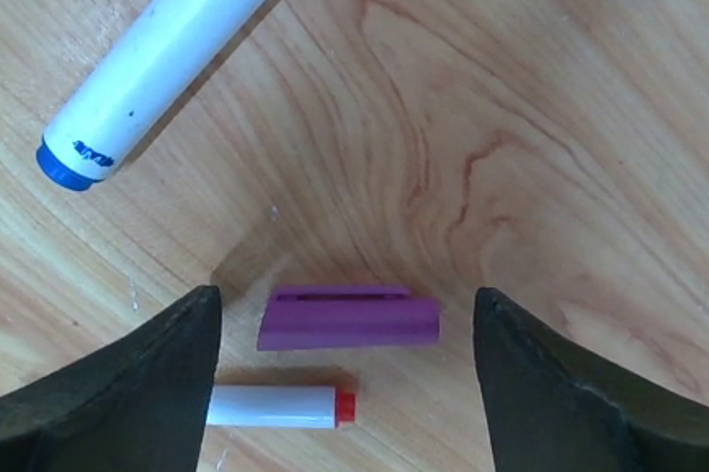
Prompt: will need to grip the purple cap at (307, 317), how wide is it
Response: Just about 0.5 inches.

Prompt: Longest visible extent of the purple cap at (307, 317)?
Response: 1.6 inches.

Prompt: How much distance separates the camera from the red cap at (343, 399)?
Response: Close to 6.2 inches.

